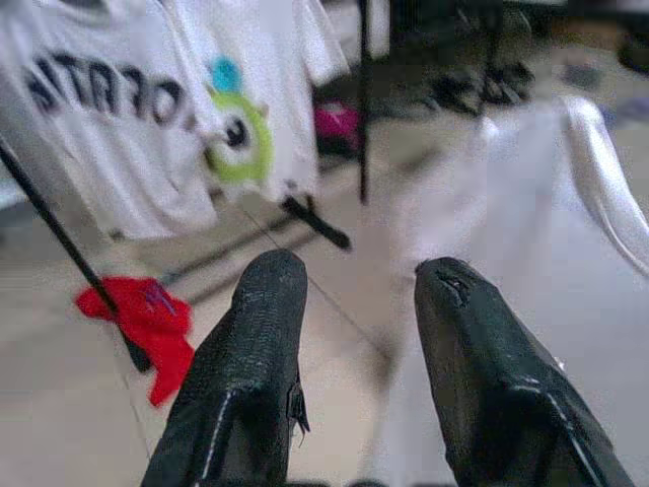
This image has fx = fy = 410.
Q: Of the spot at [340, 302] and the spot at [599, 128], which is a longer way from the camera?
A: I'd go with the spot at [340, 302].
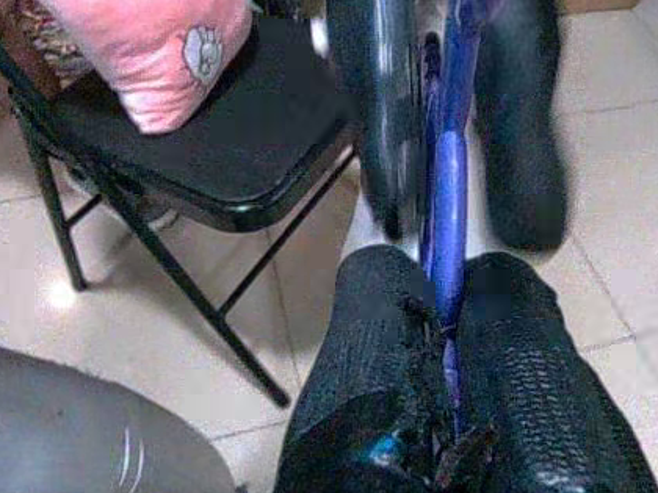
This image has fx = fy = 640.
Q: Of the spot at [495, 327] and the spot at [105, 445], which is a longer way from the camera?
A: I'd go with the spot at [105, 445].
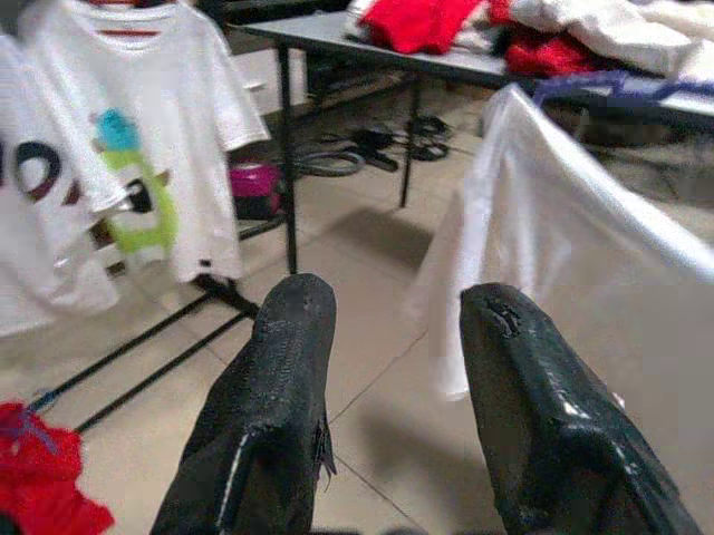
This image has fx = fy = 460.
Q: Of the spot at [260, 366] and the spot at [192, 352], which is a longer way from the camera?
A: I'd go with the spot at [192, 352].
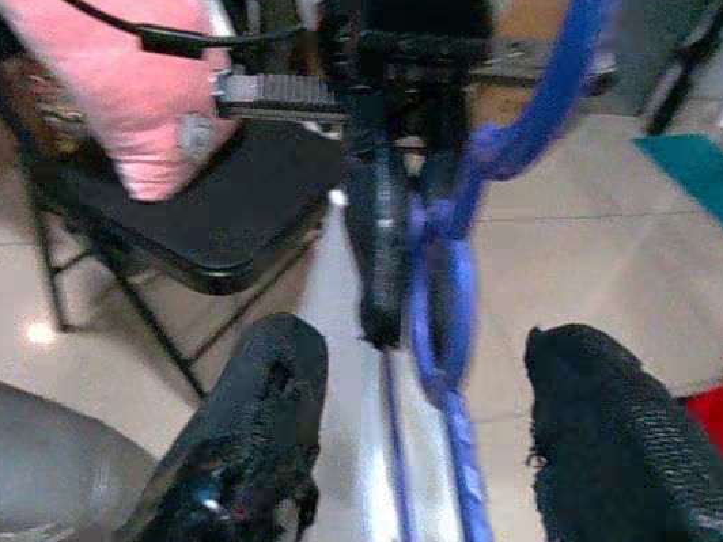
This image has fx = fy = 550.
Q: Of the spot at [287, 182] and the spot at [385, 102], which is a longer way from the camera?
A: I'd go with the spot at [287, 182].
